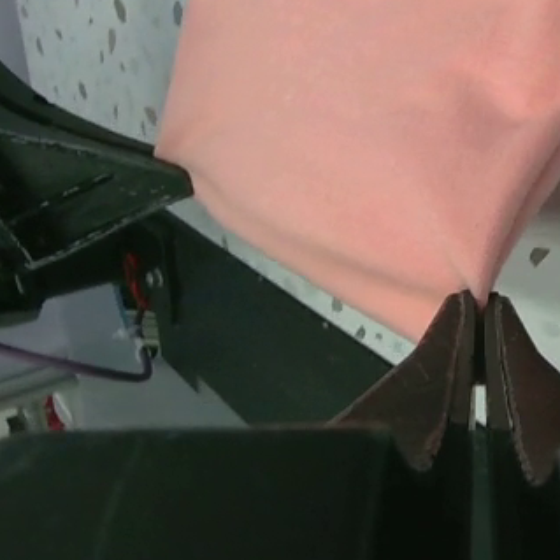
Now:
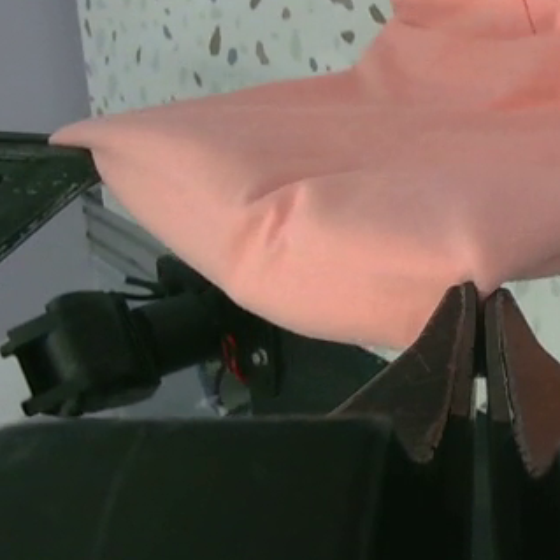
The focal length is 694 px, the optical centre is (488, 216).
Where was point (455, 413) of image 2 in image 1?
on the gripper
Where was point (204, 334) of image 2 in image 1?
[101, 250]
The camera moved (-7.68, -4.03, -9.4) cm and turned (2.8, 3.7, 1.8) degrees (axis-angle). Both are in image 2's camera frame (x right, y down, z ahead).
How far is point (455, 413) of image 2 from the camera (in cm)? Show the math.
Same point in image 1: it moves with the camera, so can't triangulate
Estimated depth ≈ 8.1 cm
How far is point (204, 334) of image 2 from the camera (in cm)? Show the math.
Same point in image 1: (101, 250)
Lens distortion: small
Corrected for the turn = (101, 250) rotated by (-2.8, -3.7, -1.8) degrees = (40, 300)
Disparity in x = 40 − 204 = -164 px
Pixels from centre = 40 − 488 = -448 px
Depth = (focal length × move right − pixels from centre × move ahead) / disparity = (694 × (-7.68) − (-448) × (-9.4)) / (-164) = (-5329.92 − 4211.2) / (-164) = -9541.12 / (-164) = 58.2 cm
